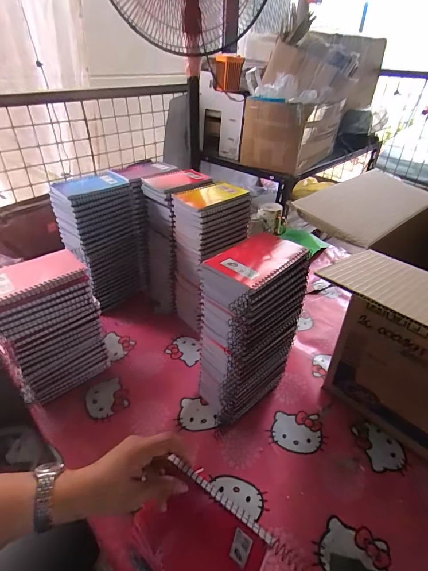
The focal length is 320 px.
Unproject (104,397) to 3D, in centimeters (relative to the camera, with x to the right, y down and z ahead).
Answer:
(-19.3, 19.7, 57.0)

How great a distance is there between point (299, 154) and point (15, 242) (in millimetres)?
900

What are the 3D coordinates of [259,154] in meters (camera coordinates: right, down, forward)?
(0.154, -0.440, 1.087)

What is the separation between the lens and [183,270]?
675mm

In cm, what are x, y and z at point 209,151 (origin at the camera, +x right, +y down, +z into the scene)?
(-1.7, -53.6, 129.5)

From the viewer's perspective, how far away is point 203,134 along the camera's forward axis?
1.29m

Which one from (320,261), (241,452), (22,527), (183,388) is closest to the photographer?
(22,527)

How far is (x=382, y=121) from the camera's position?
55.39 inches

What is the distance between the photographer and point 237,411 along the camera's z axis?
510 mm

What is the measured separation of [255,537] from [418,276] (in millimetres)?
337

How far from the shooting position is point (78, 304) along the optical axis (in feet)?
1.65

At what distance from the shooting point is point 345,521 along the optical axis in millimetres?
426

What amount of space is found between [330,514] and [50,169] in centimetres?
113.3

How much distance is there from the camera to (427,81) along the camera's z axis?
135.3 cm

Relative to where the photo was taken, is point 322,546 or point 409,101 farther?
point 409,101

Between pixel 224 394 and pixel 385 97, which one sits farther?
pixel 385 97

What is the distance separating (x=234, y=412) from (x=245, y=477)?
0.09 m

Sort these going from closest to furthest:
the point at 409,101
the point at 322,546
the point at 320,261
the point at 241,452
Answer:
the point at 322,546, the point at 241,452, the point at 320,261, the point at 409,101

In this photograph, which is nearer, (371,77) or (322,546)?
(322,546)

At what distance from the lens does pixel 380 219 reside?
60.3 centimetres

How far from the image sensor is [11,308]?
43.3cm

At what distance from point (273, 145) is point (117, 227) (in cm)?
62.9

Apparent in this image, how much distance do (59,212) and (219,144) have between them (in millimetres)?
794
